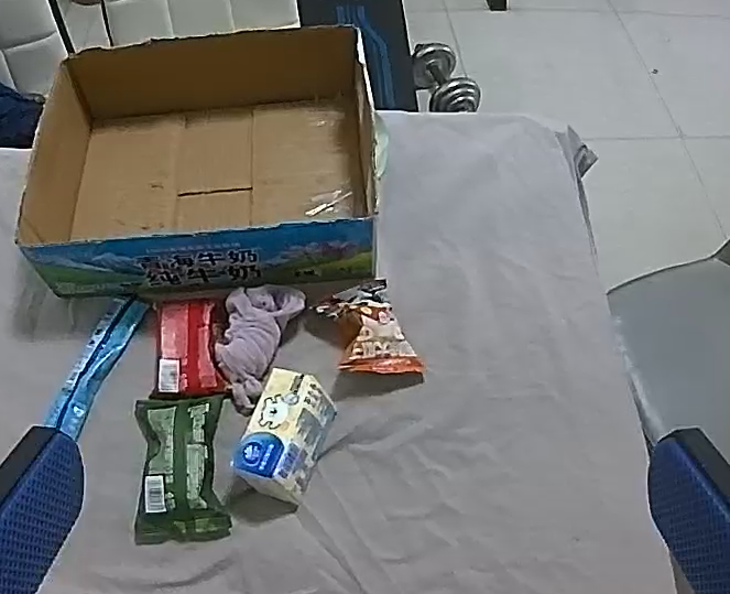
**I'd like the distance from the camera to pixel (475,352). Give it in centimeters. Roughly is fine. Tell me briefly.**
Somewhere near 62 centimeters.

**Estimate the distance from the camera to pixel (557,339). Give it in centimeters. Roughly is fine. Tell me briefly.**
That's 62 centimeters.

**What's the camera depth reading for pixel (71,565), in centimeters? Roughly is fine. Tell me briefly.**
Roughly 51 centimeters from the viewpoint.

**I want to know how far pixel (342,514) is from the camera. Give it in centimeters. Roughly is fine. Tell me briefly.**
54 centimeters.

**Checking: how far is pixel (17,342) from my camera right now, in centimeters? Roughly is fine. Tell me briefly.**
That's 63 centimeters.

**Depth reading at pixel (667,571), in centimeters? Roughly is fine. Tell me briefly.**
It's about 49 centimeters away.

**From this vantage point, how far off is pixel (636,101), in centimeters? Roughly is fine. Tell me briefly.**
Its depth is about 175 centimeters.

